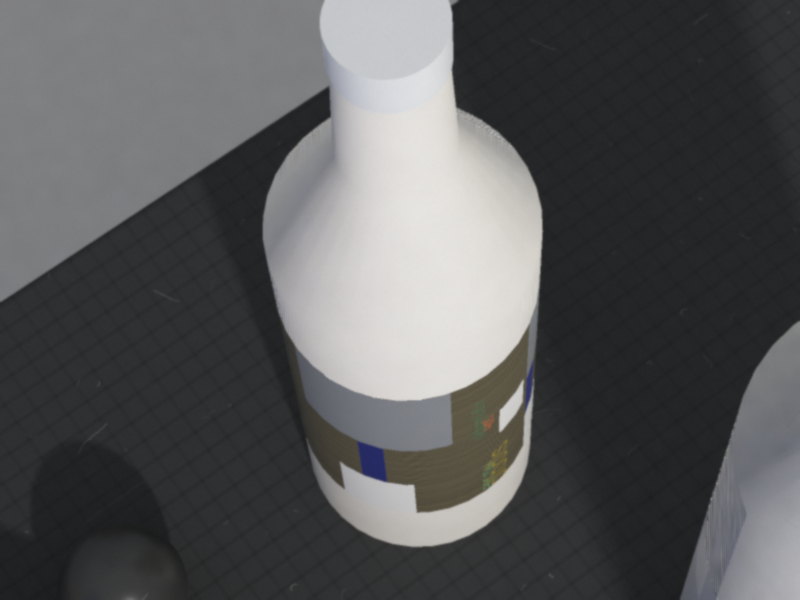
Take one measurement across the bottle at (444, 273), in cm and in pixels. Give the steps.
True size ≈ 7.3 cm
Opposite edges: (270, 273), (539, 273)
Size in pixels = 539 − 270 = 269 px
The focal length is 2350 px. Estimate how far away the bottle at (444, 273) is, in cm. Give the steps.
Distance = focal length × true size ÷ size in pixels = 2350 × 7.3 ÷ 269 = 63.8 cm
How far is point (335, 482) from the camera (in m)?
0.764
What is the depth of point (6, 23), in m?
1.579
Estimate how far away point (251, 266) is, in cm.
83.6
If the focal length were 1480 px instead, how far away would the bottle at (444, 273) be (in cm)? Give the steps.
Distance = focal length × true size ÷ size in pixels = 1480 × 7.3 ÷ 269 = 40.2 cm
